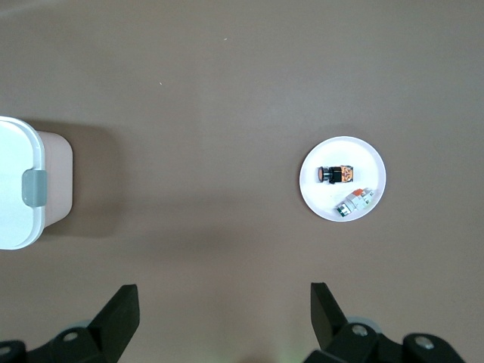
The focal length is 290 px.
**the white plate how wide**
The white plate: about 183 millimeters.

